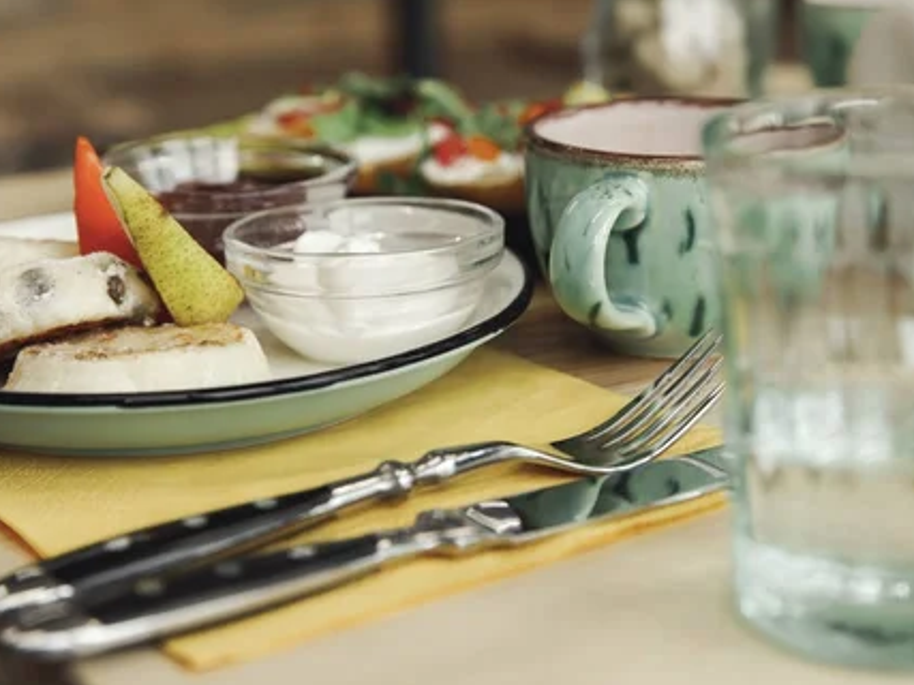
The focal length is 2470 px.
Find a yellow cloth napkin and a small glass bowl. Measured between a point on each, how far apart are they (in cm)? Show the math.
Yellow cloth napkin: at (292, 467), depth ~ 62.0 cm
Small glass bowl: at (364, 272), depth ~ 65.5 cm
Gap in the image plane ~ 5.2 cm
Depth gap = 65.5 - 62.0 = 3.5 cm
Total distance = sqrt(gap in the image plane**2 + depth gap**2) = sqrt(5.2**2 + 3.5**2) = 6.3 cm
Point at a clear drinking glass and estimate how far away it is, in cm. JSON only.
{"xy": [906, 364], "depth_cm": 51.3}
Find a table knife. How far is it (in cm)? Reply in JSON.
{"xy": [358, 557], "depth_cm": 54.8}
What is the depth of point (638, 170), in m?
0.670
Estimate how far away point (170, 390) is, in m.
0.607
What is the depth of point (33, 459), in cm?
62.9
